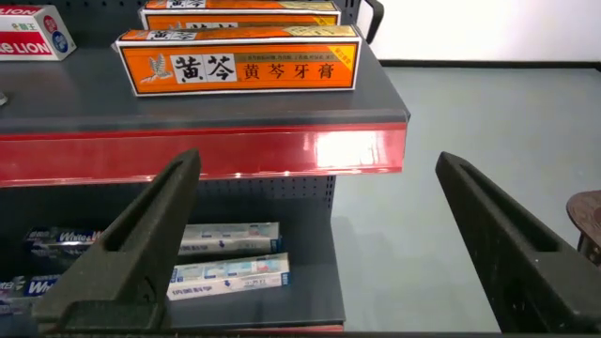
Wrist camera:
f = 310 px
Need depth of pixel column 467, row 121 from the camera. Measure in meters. Its depth is about 2.001 meters.
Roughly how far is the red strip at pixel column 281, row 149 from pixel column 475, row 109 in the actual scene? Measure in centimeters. Best guess: 225.3 centimeters.
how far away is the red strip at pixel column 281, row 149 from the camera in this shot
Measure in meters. Estimated at 0.253 meters.
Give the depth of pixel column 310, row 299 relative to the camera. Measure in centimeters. Pixel column 310, row 299 sits about 57.8 centimeters away.
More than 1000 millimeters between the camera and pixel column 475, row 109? Yes.
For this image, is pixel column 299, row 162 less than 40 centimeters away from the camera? Yes.
